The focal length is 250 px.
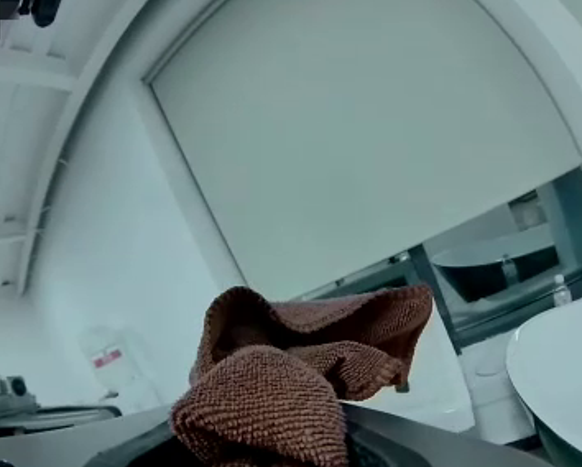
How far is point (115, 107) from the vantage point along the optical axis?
49.85 inches

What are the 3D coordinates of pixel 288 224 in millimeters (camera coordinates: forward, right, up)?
(1074, -10, 40)

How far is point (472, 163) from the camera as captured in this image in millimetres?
797

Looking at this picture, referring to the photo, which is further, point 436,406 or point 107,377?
point 107,377

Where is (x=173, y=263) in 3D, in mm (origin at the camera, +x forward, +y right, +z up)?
(1169, -596, -143)

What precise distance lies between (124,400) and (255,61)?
2.043m

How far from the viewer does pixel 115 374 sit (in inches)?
46.31

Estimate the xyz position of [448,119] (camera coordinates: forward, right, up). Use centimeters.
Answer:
(81.9, 56.2, 41.9)

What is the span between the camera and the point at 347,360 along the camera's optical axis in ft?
0.278

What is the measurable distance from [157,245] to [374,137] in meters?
1.135

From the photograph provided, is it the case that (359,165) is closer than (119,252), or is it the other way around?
(359,165)

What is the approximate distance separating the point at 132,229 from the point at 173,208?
1.235 feet

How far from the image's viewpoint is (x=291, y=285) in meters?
1.077

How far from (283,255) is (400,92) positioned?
79.5 centimetres

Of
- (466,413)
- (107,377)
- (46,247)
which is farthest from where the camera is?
(46,247)

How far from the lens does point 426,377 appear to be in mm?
403

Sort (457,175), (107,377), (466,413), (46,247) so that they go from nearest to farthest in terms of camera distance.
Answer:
(466,413), (457,175), (107,377), (46,247)

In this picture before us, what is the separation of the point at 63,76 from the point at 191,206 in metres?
1.194

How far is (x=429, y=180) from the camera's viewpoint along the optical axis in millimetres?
858

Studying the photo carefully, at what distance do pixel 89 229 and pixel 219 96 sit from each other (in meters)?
1.289

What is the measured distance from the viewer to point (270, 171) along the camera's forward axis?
1093 millimetres

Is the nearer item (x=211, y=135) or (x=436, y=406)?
(x=436, y=406)

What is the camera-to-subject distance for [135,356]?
52.45 inches
